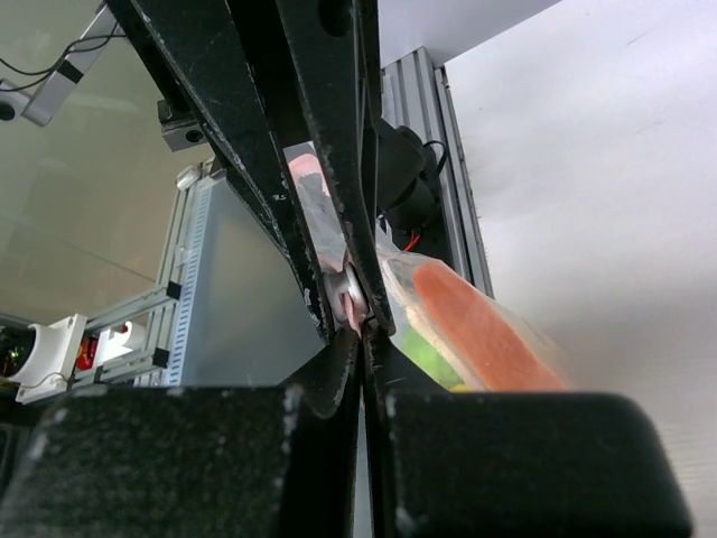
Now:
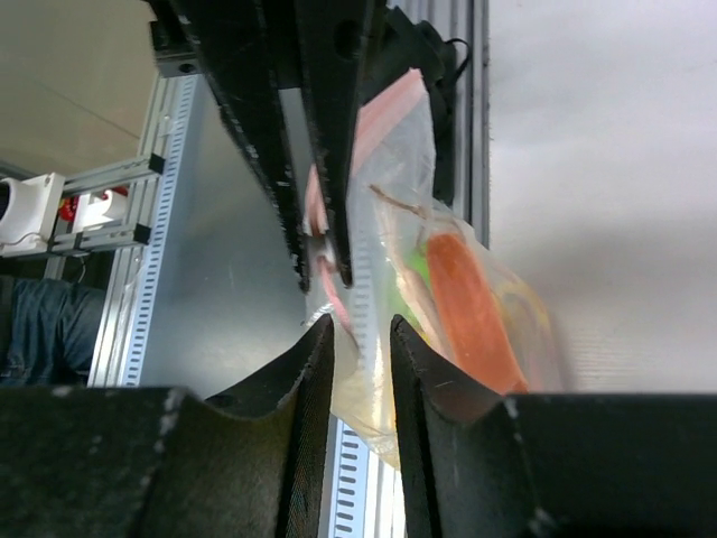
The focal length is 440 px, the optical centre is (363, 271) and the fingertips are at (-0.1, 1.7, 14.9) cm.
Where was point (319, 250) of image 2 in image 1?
[340, 286]
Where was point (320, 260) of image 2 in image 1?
[344, 298]
